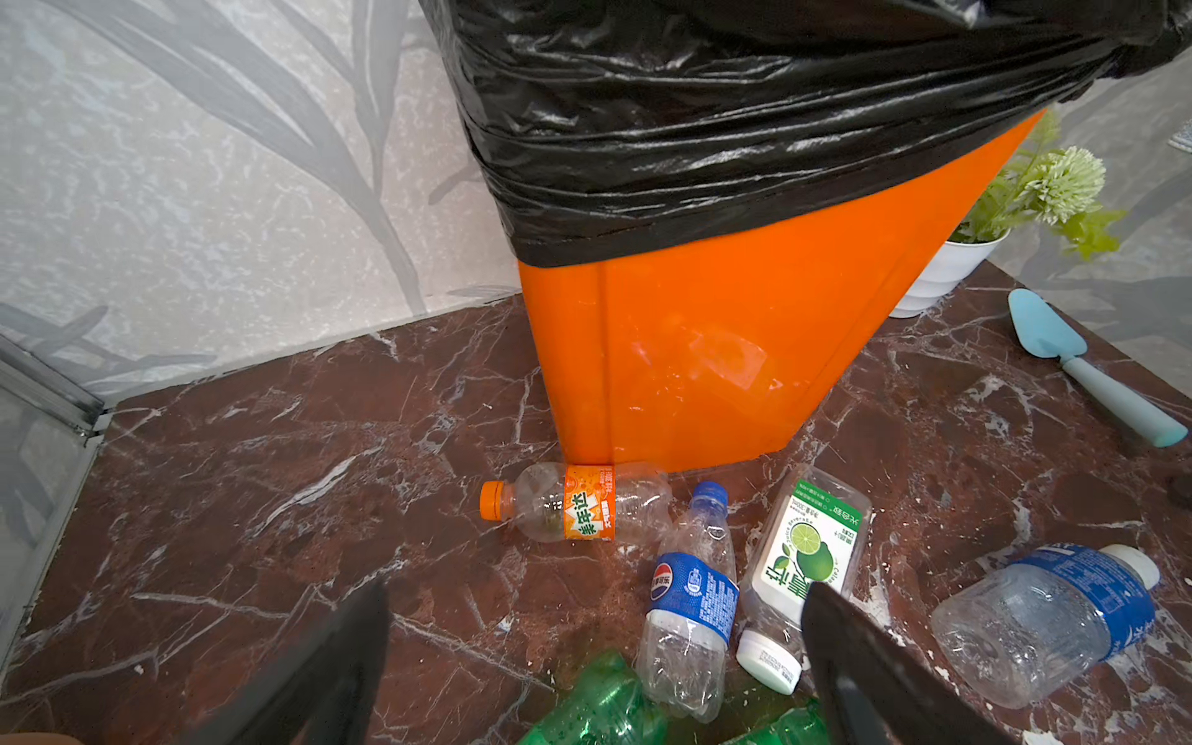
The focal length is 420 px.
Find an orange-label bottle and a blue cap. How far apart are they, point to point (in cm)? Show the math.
Orange-label bottle: at (590, 490), depth ≈ 33.4 cm
Blue cap: at (709, 490), depth ≈ 36.4 cm
Offset in the image plane ≈ 10.4 cm
Depth offset = 36.4 - 33.4 = 3.0 cm
Straight-line distance = sqrt(offset in the image plane^2 + depth offset^2) = sqrt(10.4^2 + 3.0^2) = 10.8 cm
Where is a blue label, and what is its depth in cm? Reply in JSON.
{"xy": [693, 591], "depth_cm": 29.9}
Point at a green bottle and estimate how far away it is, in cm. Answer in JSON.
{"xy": [606, 712], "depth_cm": 25.2}
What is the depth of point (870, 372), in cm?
47.4
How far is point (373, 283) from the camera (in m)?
0.522
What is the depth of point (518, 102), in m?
0.146
